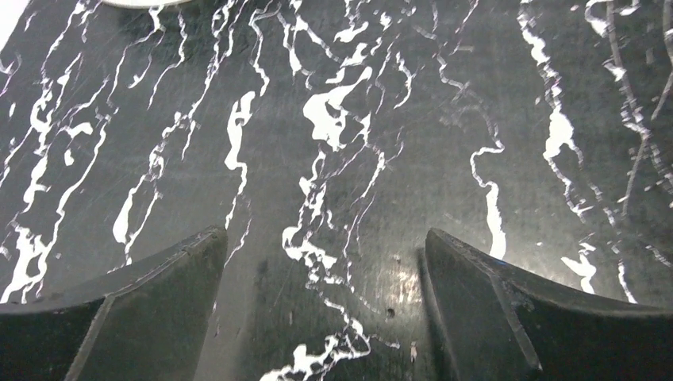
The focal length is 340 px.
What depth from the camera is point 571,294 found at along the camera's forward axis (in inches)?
3.07

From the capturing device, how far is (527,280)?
0.288 feet

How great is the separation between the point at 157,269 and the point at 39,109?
0.221m

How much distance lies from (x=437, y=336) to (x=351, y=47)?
0.173 metres

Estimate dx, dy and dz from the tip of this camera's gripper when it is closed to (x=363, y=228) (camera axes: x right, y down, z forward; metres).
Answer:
(0.019, 0.000, 0.024)

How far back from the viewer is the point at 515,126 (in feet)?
0.602

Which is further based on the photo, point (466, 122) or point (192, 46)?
point (192, 46)

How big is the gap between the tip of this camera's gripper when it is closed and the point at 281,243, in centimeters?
3.6

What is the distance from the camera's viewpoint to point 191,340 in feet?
0.372

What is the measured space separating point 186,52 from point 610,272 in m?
0.273

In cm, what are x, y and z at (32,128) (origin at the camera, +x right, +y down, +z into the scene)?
(-19.9, -4.4, 22.7)

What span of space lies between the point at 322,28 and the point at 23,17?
246 mm

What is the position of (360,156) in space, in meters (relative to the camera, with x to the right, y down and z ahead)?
(0.017, -0.020, 0.188)

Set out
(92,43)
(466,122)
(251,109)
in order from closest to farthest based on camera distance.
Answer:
(466,122), (251,109), (92,43)

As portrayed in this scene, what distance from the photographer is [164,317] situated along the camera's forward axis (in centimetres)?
9.5

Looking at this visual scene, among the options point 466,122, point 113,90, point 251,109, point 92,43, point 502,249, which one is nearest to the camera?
point 502,249

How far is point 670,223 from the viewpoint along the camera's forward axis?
0.156m

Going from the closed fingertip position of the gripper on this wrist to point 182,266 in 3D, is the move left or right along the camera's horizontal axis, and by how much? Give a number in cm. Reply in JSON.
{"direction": "left", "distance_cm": 4.3}

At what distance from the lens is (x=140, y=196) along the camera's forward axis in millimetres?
197

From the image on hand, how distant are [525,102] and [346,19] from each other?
0.124 metres

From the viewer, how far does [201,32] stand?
0.240 metres

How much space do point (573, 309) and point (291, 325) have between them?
124mm

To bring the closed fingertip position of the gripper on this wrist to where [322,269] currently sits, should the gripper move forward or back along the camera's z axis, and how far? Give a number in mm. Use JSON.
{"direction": "forward", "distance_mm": 19}

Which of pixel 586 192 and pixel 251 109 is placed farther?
pixel 251 109

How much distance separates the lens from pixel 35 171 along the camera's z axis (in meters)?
0.213

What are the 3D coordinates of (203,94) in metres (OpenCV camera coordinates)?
(-0.081, -0.064, 0.219)

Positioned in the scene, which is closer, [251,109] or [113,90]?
[251,109]
